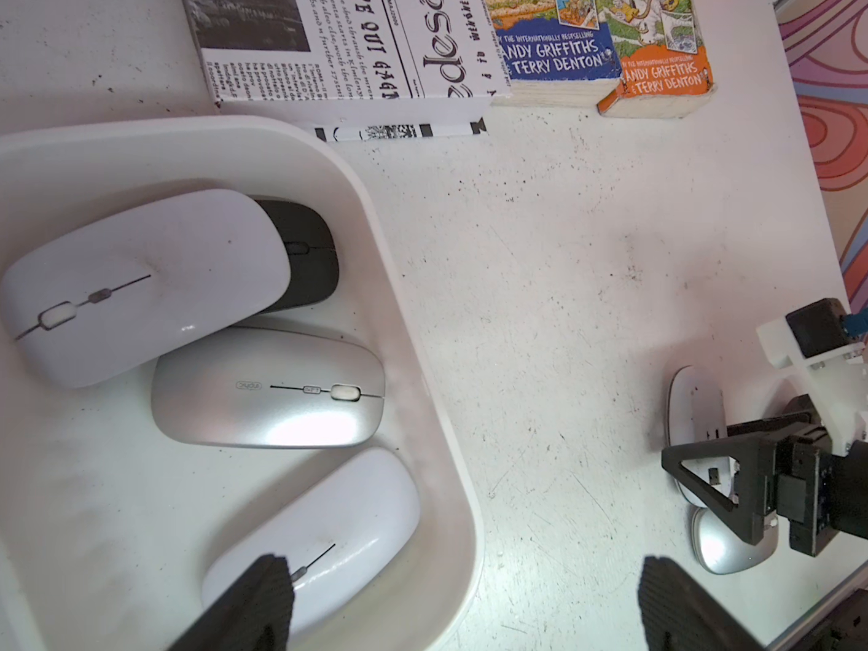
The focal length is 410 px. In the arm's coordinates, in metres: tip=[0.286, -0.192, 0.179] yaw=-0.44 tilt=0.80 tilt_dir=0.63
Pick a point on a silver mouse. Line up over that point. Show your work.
Silver mouse: at (254, 386)
Spot straight below the gripper: (359, 502)
Gap right in the picture ≈ -0.056 m
Gap up in the picture ≈ 0.055 m
Picture right, in the arm's axes = (cos(yaw), sin(yaw)) = (cos(-0.44), sin(-0.44)) = (0.905, -0.426)
Picture up, in the arm's axes = (-sin(yaw), cos(yaw)) = (0.426, 0.905)
Move = gap right · picture right + gap up · picture up = -0.056 · (0.905, -0.426) + 0.055 · (0.426, 0.905) = (-0.027, 0.074) m
New position = tip + move = (0.286, -0.192) + (-0.027, 0.074) = (0.259, -0.118) m
Length of the move = √((-0.027)² + 0.074²) = 0.079 m
Already lined up (within 0.02 m)? 0.079 ≥ 0.02, so no
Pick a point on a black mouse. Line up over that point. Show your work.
Black mouse: at (299, 222)
Spot straight below the gripper: (359, 502)
Gap right in the picture ≈ -0.042 m
Gap up in the picture ≈ 0.143 m
Picture right, in the arm's axes = (cos(yaw), sin(yaw)) = (cos(-0.44), sin(-0.44)) = (0.905, -0.426)
Picture up, in the arm's axes = (-sin(yaw), cos(yaw)) = (0.426, 0.905)
Move = gap right · picture right + gap up · picture up = -0.042 · (0.905, -0.426) + 0.143 · (0.426, 0.905) = (0.023, 0.147) m
New position = tip + move = (0.286, -0.192) + (0.023, 0.147) = (0.309, -0.045) m
Length of the move = √(0.023² + 0.147²) = 0.149 m
Already lined up (within 0.02 m)? 0.149 ≥ 0.02, so no
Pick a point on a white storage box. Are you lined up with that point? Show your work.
White storage box: at (106, 511)
Spot straight below the gripper: (359, 502)
Gap right in the picture ≈ -0.113 m
Gap up in the picture ≈ 0.000 m
Picture right, in the arm's axes = (cos(yaw), sin(yaw)) = (cos(-0.44), sin(-0.44)) = (0.905, -0.426)
Picture up, in the arm's axes = (-sin(yaw), cos(yaw)) = (0.426, 0.905)
Move = gap right · picture right + gap up · picture up = -0.113 · (0.905, -0.426) + 0.000 · (0.426, 0.905) = (-0.102, 0.048) m
New position = tip + move = (0.286, -0.192) + (-0.102, 0.048) = (0.184, -0.144) m
Length of the move = √((-0.102)² + 0.048²) = 0.113 m
Lined up (within 0.02 m)? 0.113 ≥ 0.02, so no
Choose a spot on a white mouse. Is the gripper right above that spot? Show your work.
White mouse: at (155, 276)
Spot straight below the gripper: (359, 502)
Gap right in the picture ≈ -0.097 m
Gap up in the picture ≈ 0.097 m
Picture right, in the arm's axes = (cos(yaw), sin(yaw)) = (cos(-0.44), sin(-0.44)) = (0.905, -0.426)
Picture up, in the arm's axes = (-sin(yaw), cos(yaw)) = (0.426, 0.905)
Move = gap right · picture right + gap up · picture up = -0.097 · (0.905, -0.426) + 0.097 · (0.426, 0.905) = (-0.046, 0.129) m
New position = tip + move = (0.286, -0.192) + (-0.046, 0.129) = (0.240, -0.063) m
Length of the move = √((-0.046)² + 0.129²) = 0.137 m
Lined up (within 0.02 m)? 0.137 ≥ 0.02, so no
